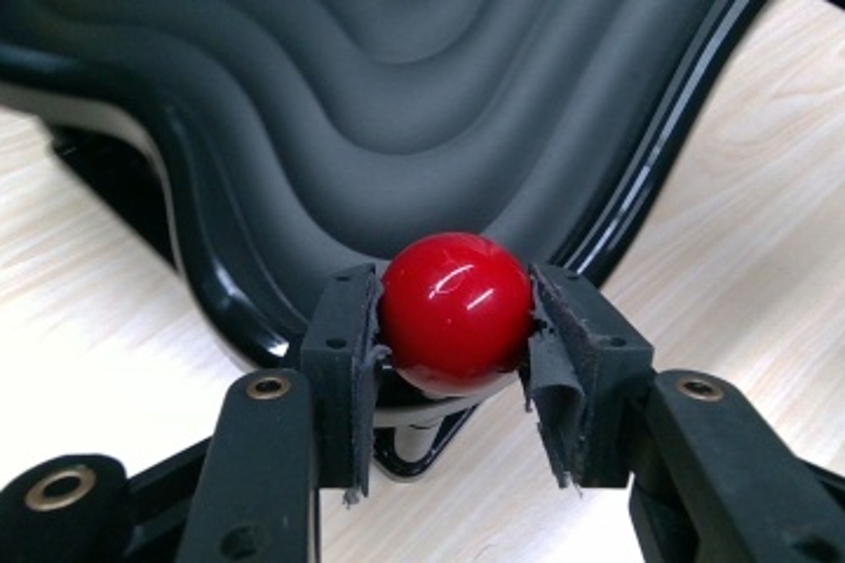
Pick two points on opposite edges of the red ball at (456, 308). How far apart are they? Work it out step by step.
Physical size: about 2.8 cm
Endpoints: (381, 308), (531, 308)
Size in pixels = 531 - 381 = 150 px
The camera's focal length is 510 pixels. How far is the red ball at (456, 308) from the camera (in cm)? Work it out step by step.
Depth = focal length * physical size / size in pixels = 510 * 2.8 / 150 = 9.5 cm
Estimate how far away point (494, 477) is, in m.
0.22
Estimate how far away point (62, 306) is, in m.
0.24
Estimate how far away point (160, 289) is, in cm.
25.3
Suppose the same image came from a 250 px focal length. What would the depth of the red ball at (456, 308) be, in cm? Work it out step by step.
Depth = focal length * physical size / size in pixels = 250 * 2.8 / 150 = 4.7 cm
